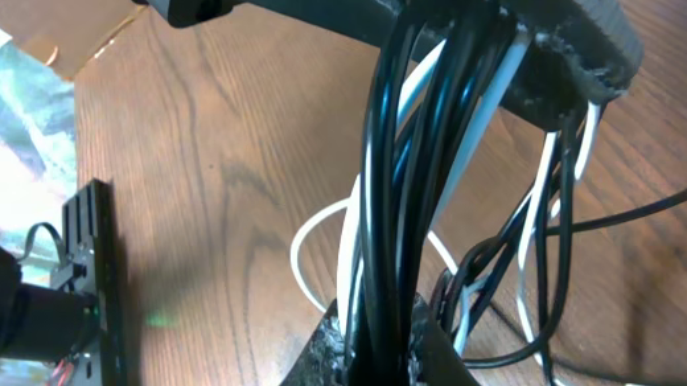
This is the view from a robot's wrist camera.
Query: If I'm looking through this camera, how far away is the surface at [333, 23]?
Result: 7.8 cm.
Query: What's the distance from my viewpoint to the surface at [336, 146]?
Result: 39.1 cm.
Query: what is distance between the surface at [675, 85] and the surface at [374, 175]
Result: 28.5 cm.
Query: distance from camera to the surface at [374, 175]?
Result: 7.7 cm.
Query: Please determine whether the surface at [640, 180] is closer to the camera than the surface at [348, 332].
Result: No.
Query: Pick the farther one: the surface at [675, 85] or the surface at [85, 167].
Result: The surface at [85, 167].
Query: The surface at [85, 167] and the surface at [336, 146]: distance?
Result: 43.3 cm.
